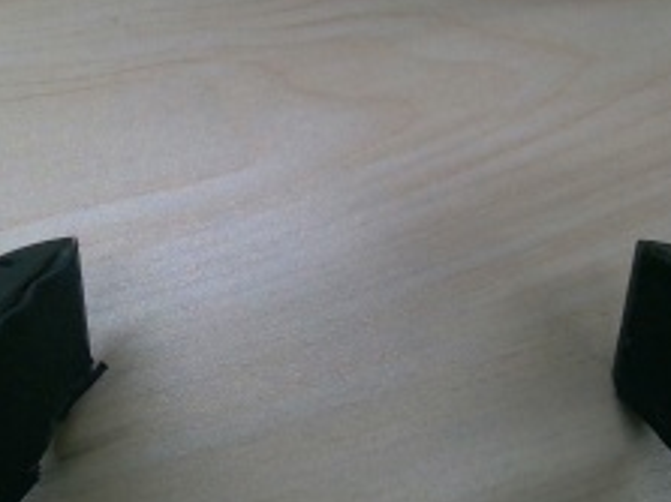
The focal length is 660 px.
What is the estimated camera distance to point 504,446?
99 mm

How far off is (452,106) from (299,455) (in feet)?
0.238

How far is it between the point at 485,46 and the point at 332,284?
0.063 m

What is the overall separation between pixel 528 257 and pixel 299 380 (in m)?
0.045

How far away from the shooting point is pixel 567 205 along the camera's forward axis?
0.120 metres

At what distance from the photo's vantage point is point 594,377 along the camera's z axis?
105mm

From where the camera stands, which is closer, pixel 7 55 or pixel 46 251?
pixel 46 251

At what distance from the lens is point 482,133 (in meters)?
0.127

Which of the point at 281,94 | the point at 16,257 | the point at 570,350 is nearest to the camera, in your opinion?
the point at 16,257

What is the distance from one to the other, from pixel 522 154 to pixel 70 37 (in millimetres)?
95

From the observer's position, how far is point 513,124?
12.8 centimetres

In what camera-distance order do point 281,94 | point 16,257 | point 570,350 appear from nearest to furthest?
point 16,257, point 570,350, point 281,94

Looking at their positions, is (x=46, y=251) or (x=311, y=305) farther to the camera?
(x=311, y=305)

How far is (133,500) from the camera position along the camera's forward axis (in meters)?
0.093

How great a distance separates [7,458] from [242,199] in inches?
2.42

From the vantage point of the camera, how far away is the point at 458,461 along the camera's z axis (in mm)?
98

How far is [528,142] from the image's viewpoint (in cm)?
12.6

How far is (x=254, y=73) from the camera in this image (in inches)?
5.16

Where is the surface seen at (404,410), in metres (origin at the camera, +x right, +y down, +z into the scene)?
(0.010, 0.024, 0.101)

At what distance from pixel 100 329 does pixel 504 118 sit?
0.084m

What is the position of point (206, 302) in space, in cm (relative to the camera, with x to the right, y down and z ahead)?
(-2.2, 0.8, 10.8)

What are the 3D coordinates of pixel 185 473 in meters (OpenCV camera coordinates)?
(-0.022, 0.033, 0.095)

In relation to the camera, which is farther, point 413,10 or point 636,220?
point 413,10
